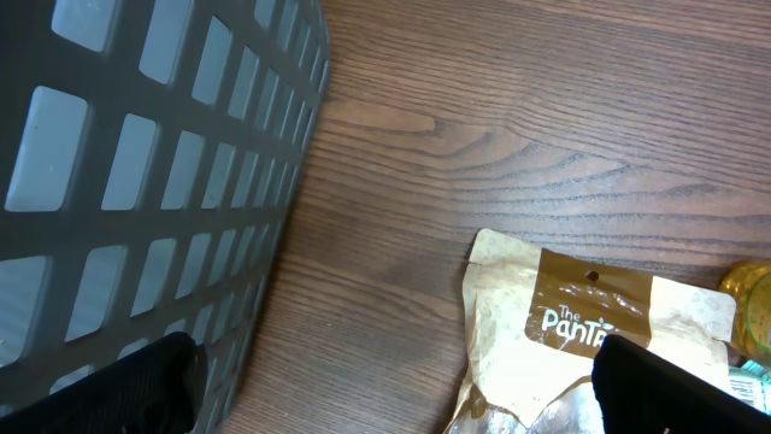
Were the photo reflected across its horizontal midline, where would the snack bag at (547, 300) end up, left or right?
right
If air were blown at the yellow liquid bottle at (745, 283) from the outside inward toward the photo's middle, which way would the yellow liquid bottle at (745, 283) be pushed, left or right?
left
If something struck the grey basket at (164, 91) on its right as seen in the photo, would the grey basket at (164, 91) move toward the middle or the edge of the frame?
the edge
